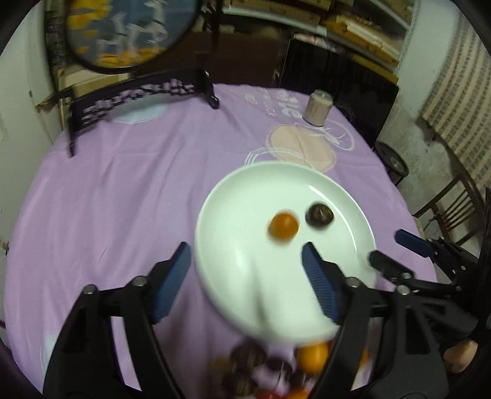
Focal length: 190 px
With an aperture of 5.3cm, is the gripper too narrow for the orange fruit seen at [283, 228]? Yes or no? no
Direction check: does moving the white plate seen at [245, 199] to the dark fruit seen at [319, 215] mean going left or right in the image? right
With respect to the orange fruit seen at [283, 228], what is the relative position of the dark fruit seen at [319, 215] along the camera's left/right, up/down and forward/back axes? 6cm right, 1cm up and 2cm forward
